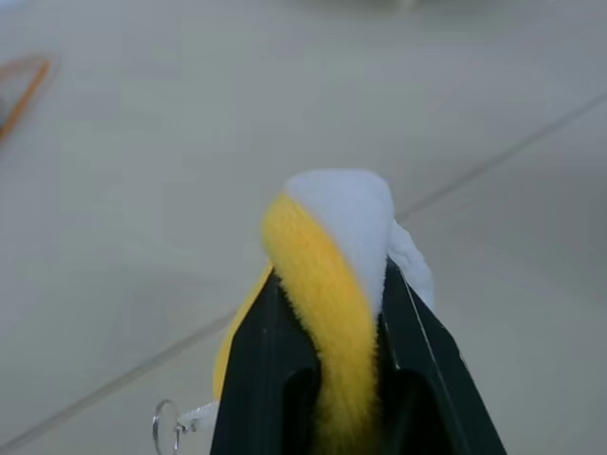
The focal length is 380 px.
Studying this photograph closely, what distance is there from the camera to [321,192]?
0.08 meters

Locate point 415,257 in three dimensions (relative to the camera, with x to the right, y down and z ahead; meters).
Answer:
(0.029, 0.007, 0.097)

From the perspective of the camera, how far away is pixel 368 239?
0.227 ft

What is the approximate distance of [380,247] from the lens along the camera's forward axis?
0.229 feet

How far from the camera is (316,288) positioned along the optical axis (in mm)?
62

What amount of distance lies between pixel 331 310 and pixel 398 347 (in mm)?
12

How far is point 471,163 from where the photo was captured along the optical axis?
0.19 meters

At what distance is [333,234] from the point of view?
6.7cm

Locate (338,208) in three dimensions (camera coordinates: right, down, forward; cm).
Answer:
(0.7, -0.4, 7.3)

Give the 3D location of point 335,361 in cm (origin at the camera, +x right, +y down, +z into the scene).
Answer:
(0.5, 2.0, 5.8)

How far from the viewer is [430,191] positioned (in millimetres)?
191

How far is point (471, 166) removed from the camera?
0.19 metres

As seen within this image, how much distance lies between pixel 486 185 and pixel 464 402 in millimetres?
155

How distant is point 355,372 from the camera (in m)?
0.06
